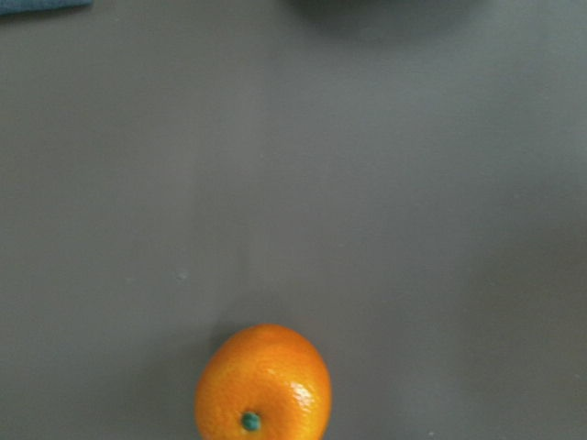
I'd like to know the distance between the spot at pixel [266, 402] and the spot at pixel [302, 126]. Measure in meters.
0.157 meters.
Is the spot at pixel [83, 172] less than 0.48 meters from the camera?
Yes.
Quick one: the spot at pixel [529, 285] or the spot at pixel [266, 402], which is farther out from the camera?
The spot at pixel [529, 285].
how far is it the spot at pixel [422, 243] to the spot at pixel [529, 285]
Measure in meters.
0.064 meters.
Can you tell how far the spot at pixel [302, 126] is from the camera? Measure in meters.
0.259 meters.
What is the depth value of the spot at pixel [154, 96]? Measure in meters.
0.271 meters.
distance the spot at pixel [154, 96] and the spot at pixel [381, 386]
Measure in meters.
0.227 meters.
Estimate depth: the spot at pixel [381, 386]. Measure in meters.
0.251 meters.
